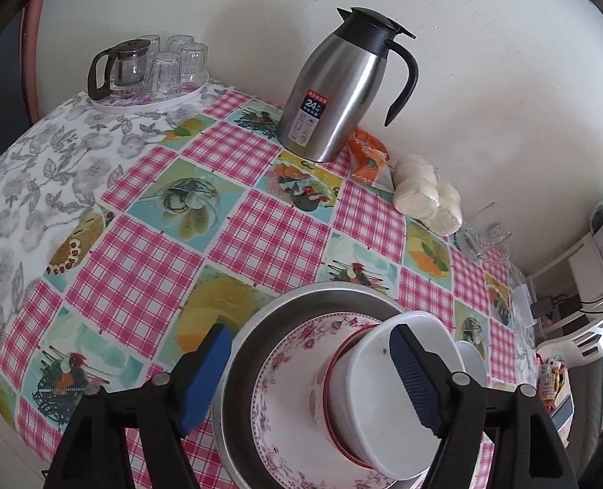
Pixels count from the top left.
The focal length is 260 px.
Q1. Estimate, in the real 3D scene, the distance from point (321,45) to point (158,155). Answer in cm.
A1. 29.1

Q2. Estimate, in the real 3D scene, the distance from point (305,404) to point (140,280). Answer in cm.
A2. 20.4

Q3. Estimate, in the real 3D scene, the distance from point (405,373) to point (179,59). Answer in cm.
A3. 54.7

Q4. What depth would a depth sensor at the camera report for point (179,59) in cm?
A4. 34.4

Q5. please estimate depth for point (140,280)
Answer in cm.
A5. 22.7

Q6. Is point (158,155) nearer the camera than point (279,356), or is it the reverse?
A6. point (279,356)

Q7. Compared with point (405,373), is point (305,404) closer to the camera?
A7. No

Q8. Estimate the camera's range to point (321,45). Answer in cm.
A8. 30.2

